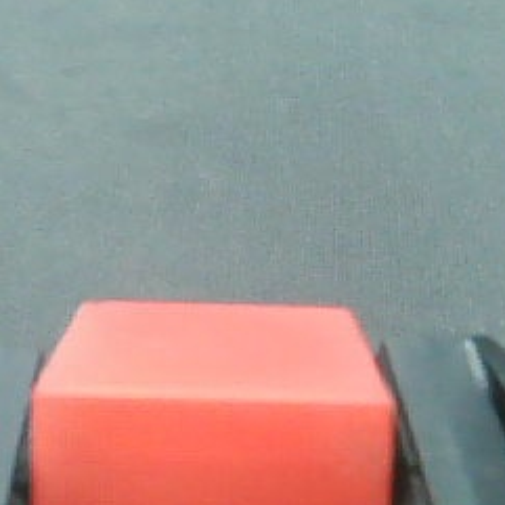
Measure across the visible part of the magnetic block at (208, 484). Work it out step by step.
True size ≈ 3.3 cm
Endpoints: (32, 484), (390, 484)
Size in the image = 390 - 32 = 358 px
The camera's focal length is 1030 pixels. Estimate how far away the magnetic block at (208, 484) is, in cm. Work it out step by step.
Depth = focal length · true size / size in the image = 1030 · 3.3 / 358 = 9.5 cm
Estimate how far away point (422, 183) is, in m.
0.585
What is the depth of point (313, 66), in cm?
69.8
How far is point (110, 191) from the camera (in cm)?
58.4
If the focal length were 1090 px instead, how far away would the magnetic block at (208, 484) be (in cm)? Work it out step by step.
Depth = focal length · true size / size in the image = 1090 · 3.3 / 358 = 10.0 cm
